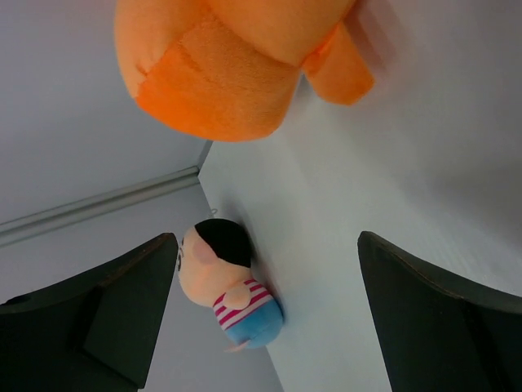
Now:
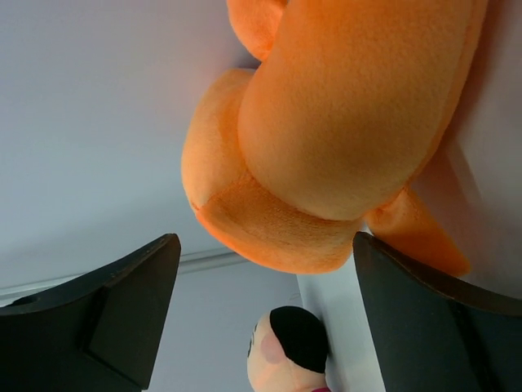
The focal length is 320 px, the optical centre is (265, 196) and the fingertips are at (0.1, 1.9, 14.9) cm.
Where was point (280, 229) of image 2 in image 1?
[240, 72]
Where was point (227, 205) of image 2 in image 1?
[189, 51]
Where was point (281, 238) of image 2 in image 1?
[240, 83]
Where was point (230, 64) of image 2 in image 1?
out of view
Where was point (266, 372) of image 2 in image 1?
[201, 274]
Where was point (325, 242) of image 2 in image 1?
[274, 87]
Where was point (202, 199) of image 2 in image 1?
[157, 54]
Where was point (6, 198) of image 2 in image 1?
out of view
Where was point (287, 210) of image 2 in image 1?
[247, 49]
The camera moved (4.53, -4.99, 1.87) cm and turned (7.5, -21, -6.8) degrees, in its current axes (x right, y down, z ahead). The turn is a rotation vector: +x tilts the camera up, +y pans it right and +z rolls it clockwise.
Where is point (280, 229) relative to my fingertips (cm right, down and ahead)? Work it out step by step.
In image 1: (240, 72)
Lens distortion: small
Corrected for the turn = (240, 72) rotated by (-7.5, 21, 6.8) degrees = (371, 119)
Shift in y = 119 - 229 = -110 px
Pixels from centre = 119 - 196 = -77 px
Depth = (focal length × move down - pixels from centre × move ahead) / shift = (320 × (-4.99) - (-77) × 1.87) / (-110) = (-1596.8 - (-143.99)) / (-110) = -1452.81 / (-110) = 13.2 cm
Right of the camera = (x - centre x) × depth / focal length = (280 - 265) × 13.2 / 320 = 0.6 cm
Down from the camera = (y - centre y) × depth / focal length = (229 - 196) × 13.2 / 320 = 1.4 cm
From the fingertips = (right, down, depth) - fingertips = (0.6, 1.4, 13.2) - (0.1, 1.9, 14.9) = (0.5, -0.5, -1.7) cm
Between the fingers? maybe
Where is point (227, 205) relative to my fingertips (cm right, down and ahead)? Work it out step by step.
In image 1: (189, 51)
Lens distortion: small
Corrected for the turn = (189, 51) rotated by (-7.5, 21, 6.8) degrees = (323, 100)
Shift in y = 100 - 205 = -105 px
Pixels from centre = 100 - 196 = -96 px
Depth = (focal length × move down - pixels from centre × move ahead) / shift = (320 × (-4.99) - (-96) × 1.87) / (-105) = (-1596.8 - (-179.52)) / (-105) = -1417.28 / (-105) = 13.5 cm
Right of the camera = (x - centre x) × depth / focal length = (227 - 265) × 13.5 / 320 = -1.6 cm
Down from the camera = (y - centre y) × depth / focal length = (205 - 196) × 13.5 / 320 = 0.4 cm
From the fingertips = (right, down, depth) - fingertips = (-1.6, 0.4, 13.5) - (0.1, 1.9, 14.9) = (-1.7, -1.5, -1.4) cm
Between the fingers? no
